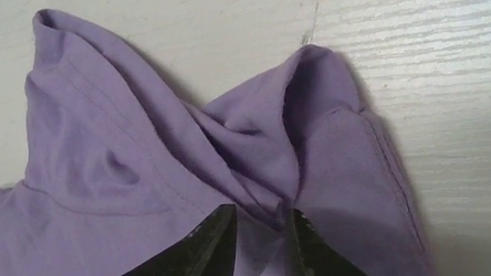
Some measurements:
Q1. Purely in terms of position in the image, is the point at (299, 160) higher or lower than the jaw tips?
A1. Higher

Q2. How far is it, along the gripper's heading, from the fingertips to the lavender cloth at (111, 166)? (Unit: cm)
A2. 5.1 cm

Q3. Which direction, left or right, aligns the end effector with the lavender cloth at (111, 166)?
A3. Left

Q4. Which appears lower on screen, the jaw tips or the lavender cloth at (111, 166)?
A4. The jaw tips

